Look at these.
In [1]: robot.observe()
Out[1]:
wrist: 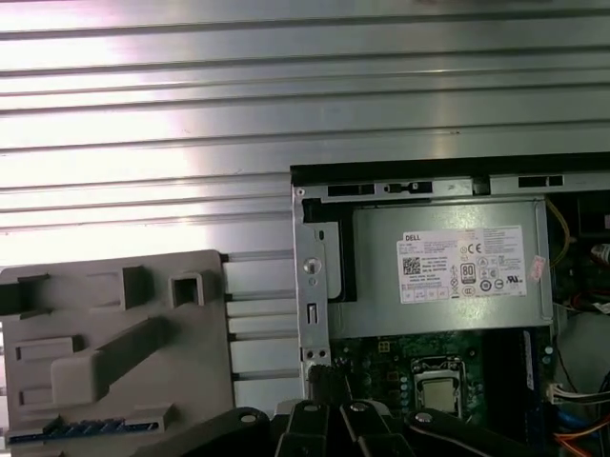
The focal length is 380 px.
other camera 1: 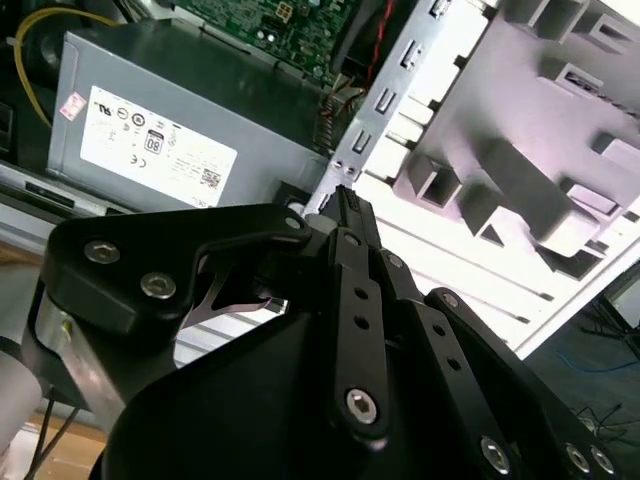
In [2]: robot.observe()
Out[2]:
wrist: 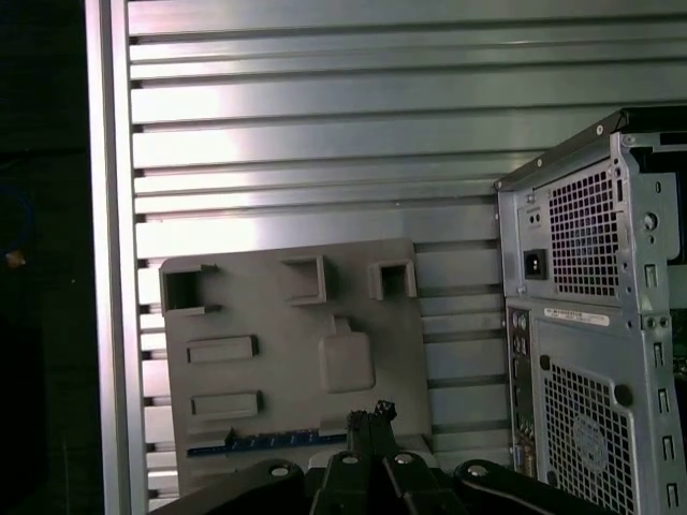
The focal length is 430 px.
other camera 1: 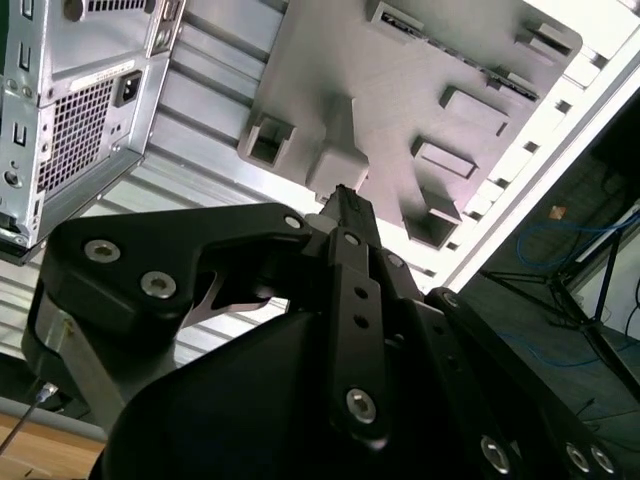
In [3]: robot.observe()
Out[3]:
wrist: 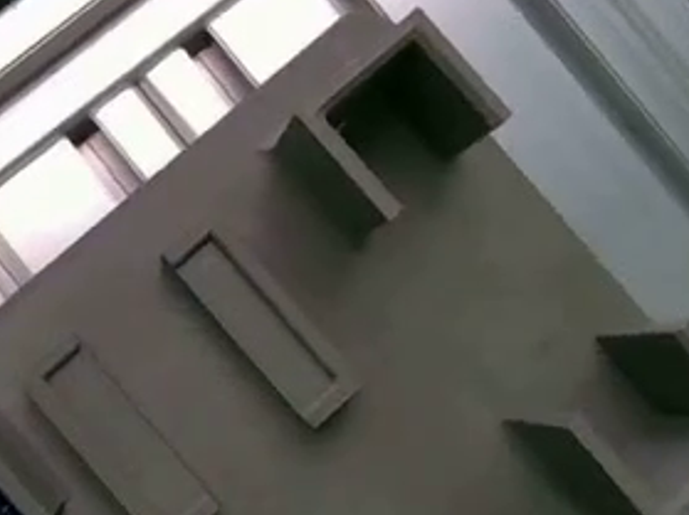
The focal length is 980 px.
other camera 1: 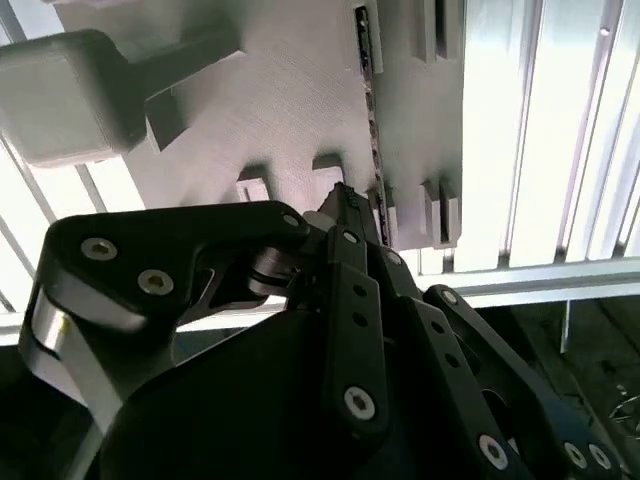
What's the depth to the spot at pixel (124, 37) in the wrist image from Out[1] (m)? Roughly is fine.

About 0.38 metres from the camera.

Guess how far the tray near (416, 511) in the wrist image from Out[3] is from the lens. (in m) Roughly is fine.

0.26 metres, roughly.

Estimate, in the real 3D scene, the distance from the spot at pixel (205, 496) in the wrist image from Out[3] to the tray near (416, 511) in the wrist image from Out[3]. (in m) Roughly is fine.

Best guess: 0.06 metres.

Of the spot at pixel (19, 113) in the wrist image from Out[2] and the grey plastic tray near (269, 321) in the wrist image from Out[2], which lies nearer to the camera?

The nearer one is the grey plastic tray near (269, 321) in the wrist image from Out[2].

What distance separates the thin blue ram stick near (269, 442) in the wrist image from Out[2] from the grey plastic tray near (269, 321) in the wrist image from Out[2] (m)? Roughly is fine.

Best guess: 0.10 metres.

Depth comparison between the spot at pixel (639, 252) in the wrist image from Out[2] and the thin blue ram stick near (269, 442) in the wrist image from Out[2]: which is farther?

I'd go with the thin blue ram stick near (269, 442) in the wrist image from Out[2].

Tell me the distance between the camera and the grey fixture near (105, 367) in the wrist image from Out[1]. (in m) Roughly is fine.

That's 0.25 metres.

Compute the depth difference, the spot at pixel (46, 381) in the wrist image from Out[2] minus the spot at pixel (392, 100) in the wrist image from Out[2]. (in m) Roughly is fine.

0.76 metres behind.

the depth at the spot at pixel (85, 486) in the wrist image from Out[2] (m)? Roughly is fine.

Its depth is about 1.13 metres.

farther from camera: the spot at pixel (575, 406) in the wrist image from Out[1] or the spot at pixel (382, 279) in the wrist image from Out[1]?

The spot at pixel (575, 406) in the wrist image from Out[1] lies farther out.

